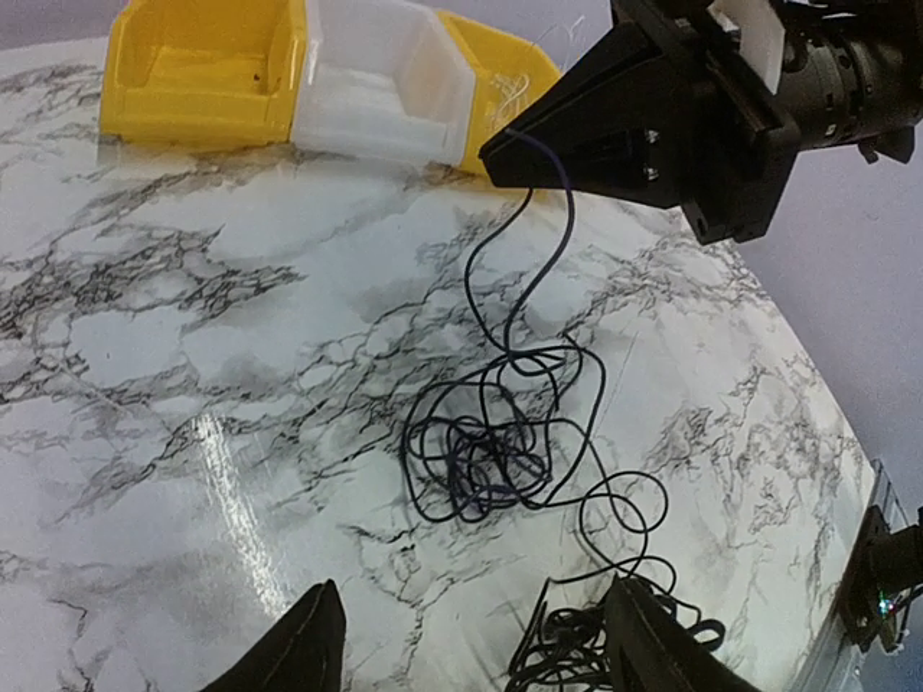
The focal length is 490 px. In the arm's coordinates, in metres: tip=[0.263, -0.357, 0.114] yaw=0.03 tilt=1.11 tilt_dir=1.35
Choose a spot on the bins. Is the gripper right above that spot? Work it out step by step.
Bins: pixel (204, 74)
Spot straight below the gripper: (359, 627)
Gap right in the picture: about -0.183 m
Gap up in the picture: about 0.347 m
Picture right, in the arm's axes = (cos(yaw), sin(yaw)) = (cos(0.03), sin(0.03)) = (1.000, 0.030)
Picture up, in the arm's axes = (-sin(yaw), cos(yaw)) = (-0.030, 1.000)
Move = gap right * picture right + gap up * picture up = -0.183 * (1.000, 0.030) + 0.347 * (-0.030, 1.000) = (-0.193, 0.342) m
Goal = tip + move = (0.263, -0.357) + (-0.193, 0.342) = (0.070, -0.015) m
Length of the move = sqrt((-0.193)^2 + 0.342^2) = 0.393 m
Lined up (within 0.02 m)? 0.393 >= 0.02, so no
